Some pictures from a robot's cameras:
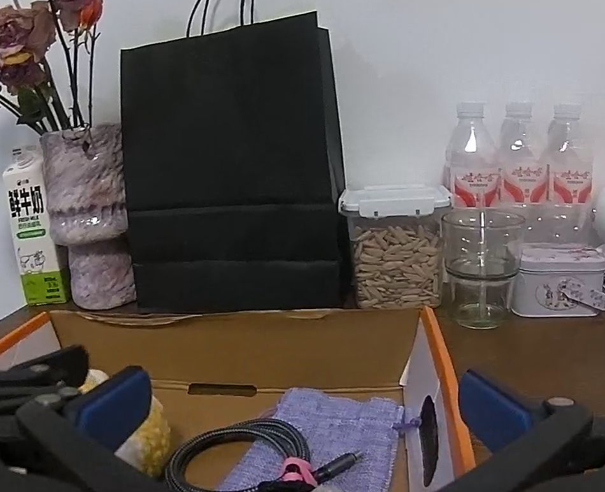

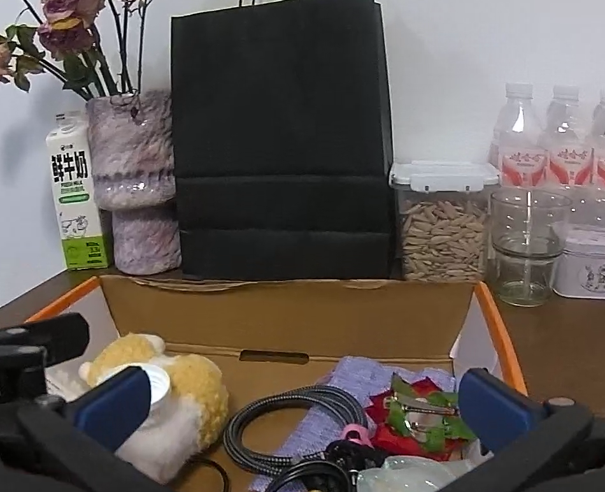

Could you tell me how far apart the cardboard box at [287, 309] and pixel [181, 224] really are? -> around 0.256 m
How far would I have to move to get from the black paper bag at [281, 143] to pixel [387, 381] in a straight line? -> around 0.294 m
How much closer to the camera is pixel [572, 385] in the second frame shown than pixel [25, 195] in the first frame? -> 0.286 m
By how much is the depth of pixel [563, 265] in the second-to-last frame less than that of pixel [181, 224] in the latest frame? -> 0.134 m
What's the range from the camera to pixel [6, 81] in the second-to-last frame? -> around 0.450 m
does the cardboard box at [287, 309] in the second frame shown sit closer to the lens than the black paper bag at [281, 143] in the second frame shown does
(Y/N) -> Y
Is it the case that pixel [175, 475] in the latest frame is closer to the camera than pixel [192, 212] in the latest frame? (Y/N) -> Y
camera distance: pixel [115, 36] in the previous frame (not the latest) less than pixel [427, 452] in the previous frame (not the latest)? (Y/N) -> N
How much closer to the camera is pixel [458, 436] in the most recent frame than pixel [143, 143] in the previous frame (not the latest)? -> 0.293 m
